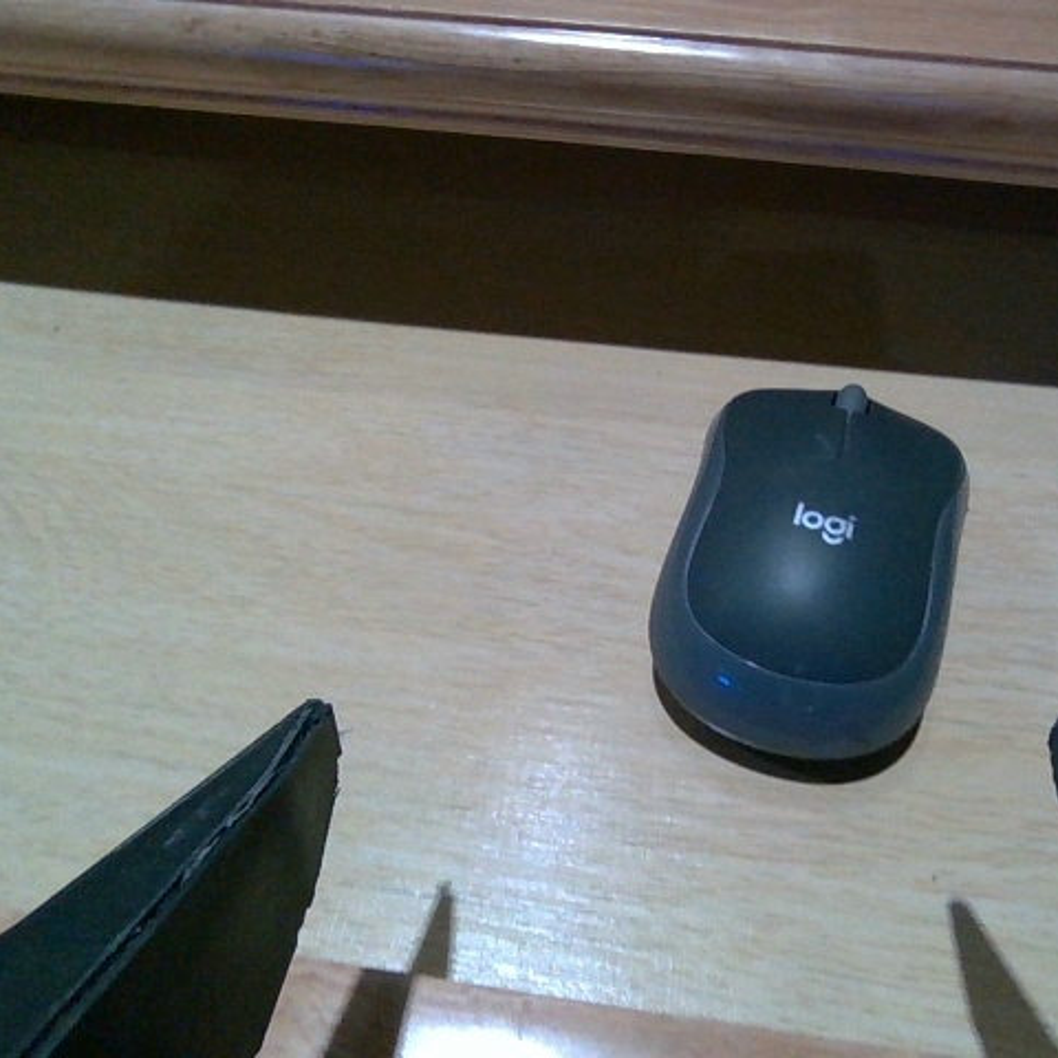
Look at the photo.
need width of the computer mouse at (799,618)
In cm, please. Return JSON.
Answer:
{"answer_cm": 5.4}
The computer mouse at (799,618) — depth, in cm? Return JSON.
Answer:
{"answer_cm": 15.6}
